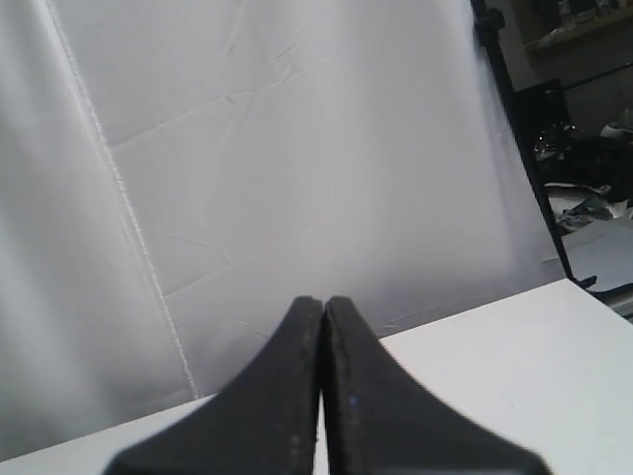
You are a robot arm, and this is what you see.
(1) Measured from the camera, is point (447, 194) farther than point (414, 431)?
Solution: Yes.
(2) From where this photo was taken, how far away is point (196, 236)? Reply in plain English.
Solution: 82.3 centimeters from the camera.
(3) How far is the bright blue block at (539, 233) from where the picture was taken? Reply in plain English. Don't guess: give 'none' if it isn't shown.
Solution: none
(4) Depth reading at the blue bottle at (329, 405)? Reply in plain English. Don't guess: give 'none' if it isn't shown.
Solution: none
